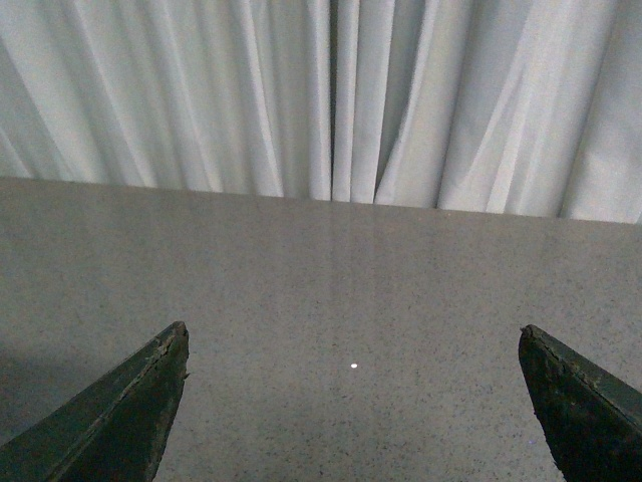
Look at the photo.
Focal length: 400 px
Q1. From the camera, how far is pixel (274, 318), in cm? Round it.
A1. 44 cm

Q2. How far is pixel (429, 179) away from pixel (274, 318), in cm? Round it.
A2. 36 cm

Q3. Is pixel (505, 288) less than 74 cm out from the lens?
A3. yes

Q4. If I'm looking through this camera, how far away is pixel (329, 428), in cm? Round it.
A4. 33 cm

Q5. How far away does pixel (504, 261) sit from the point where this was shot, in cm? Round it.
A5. 52 cm

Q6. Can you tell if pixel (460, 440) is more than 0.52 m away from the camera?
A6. no

